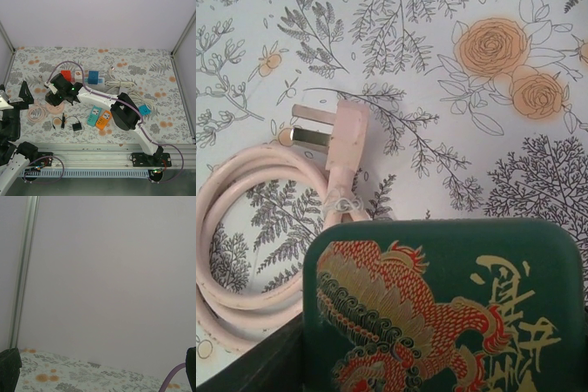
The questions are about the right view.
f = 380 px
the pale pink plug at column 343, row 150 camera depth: 0.176 meters
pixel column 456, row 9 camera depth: 0.221 meters
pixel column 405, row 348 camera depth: 0.073 meters
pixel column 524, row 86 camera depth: 0.193 meters
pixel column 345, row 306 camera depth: 0.076 meters
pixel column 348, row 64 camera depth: 0.232 meters
